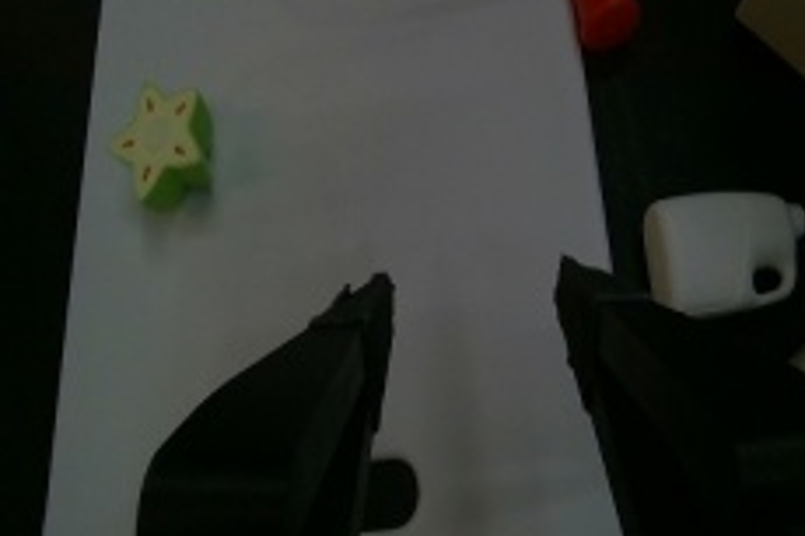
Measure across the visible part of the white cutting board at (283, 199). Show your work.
True span: about 26.3 cm
Edges: (80, 211), (597, 181)
Apparent span = sqrt((597 - 80)^2 + (211 - 181)^2) = 518 px
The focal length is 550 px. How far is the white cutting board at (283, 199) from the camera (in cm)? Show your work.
Distance from the camera = focal length * true span / apparent span = 550 * 26.3 / 518 = 27.9 cm
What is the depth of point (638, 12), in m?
0.270
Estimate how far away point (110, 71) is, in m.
0.305
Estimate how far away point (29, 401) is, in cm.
26.2
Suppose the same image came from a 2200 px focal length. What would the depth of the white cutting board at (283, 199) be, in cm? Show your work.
Distance from the camera = focal length * true span / apparent span = 2200 * 26.3 / 518 = 111.7 cm
